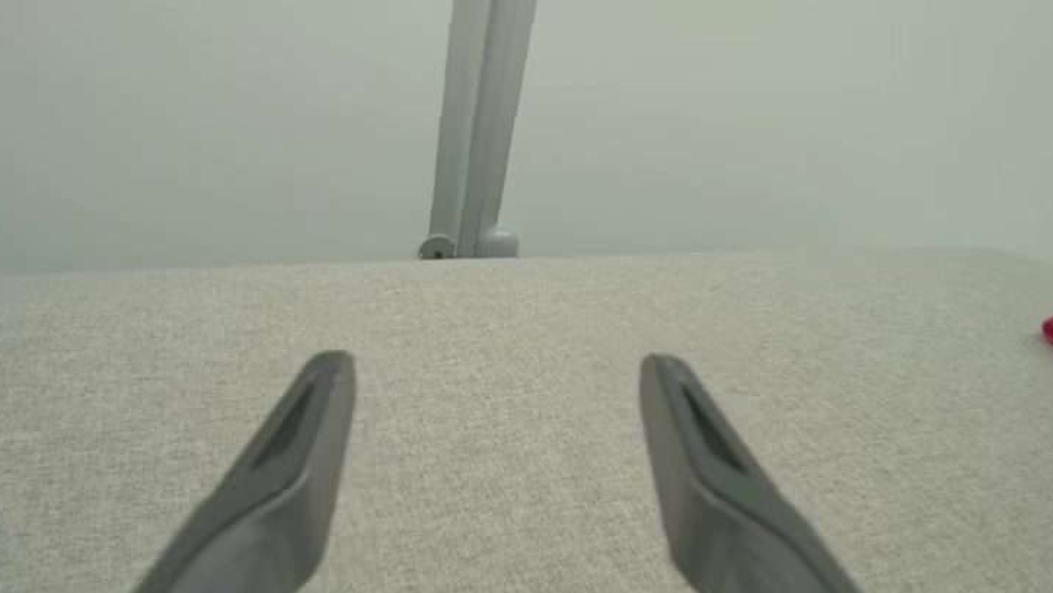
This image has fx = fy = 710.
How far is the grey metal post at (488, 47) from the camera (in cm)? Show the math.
Real size ≈ 7.3 cm
Opposite edges: (447, 42), (528, 52)
Apparent size = √((528 - 447)² + (52 - 42)²) = 82 px
Depth = focal length · real size / apparent size = 710 · 7.3 / 82 = 63.2 cm
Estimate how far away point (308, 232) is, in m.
0.646
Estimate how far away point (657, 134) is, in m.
0.706
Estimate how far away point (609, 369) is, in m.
0.294
